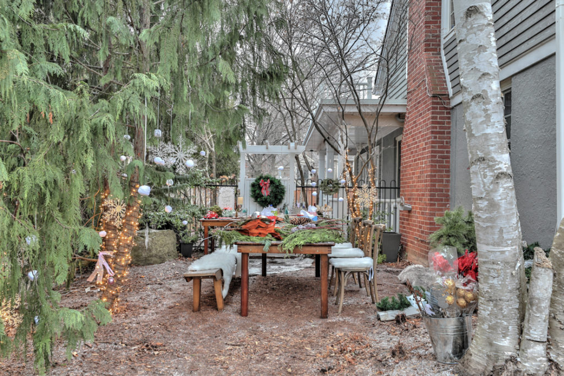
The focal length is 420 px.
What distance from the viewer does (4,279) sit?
8.16 feet

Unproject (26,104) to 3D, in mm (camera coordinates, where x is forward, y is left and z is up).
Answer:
(2383, 1438, 468)

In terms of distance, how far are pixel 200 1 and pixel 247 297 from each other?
10.3ft

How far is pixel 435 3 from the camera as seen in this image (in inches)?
282

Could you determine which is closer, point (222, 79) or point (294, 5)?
point (222, 79)

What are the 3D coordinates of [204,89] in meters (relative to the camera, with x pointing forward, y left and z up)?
(5.02, 0.92, 1.17)

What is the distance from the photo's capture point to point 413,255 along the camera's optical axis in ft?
24.8

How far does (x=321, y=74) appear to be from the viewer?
13.1 meters

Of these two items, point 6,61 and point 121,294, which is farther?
point 121,294

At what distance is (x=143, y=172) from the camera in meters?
4.82

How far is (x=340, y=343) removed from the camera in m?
3.85

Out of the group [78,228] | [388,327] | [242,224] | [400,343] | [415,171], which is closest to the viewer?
[78,228]

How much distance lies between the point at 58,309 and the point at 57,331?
0.17 m

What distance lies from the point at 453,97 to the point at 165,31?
461 centimetres

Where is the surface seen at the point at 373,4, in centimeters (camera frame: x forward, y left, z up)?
(891, -192, 386)

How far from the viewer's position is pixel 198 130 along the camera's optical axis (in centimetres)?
603

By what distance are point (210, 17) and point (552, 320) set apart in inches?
145

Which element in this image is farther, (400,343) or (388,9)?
(388,9)

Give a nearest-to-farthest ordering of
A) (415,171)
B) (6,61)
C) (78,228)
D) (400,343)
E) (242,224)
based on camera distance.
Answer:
(6,61), (78,228), (400,343), (242,224), (415,171)

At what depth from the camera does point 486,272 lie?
2.54 m

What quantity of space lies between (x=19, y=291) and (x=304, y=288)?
157 inches

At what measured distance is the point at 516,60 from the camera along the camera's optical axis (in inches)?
196

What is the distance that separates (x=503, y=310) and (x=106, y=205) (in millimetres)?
4121
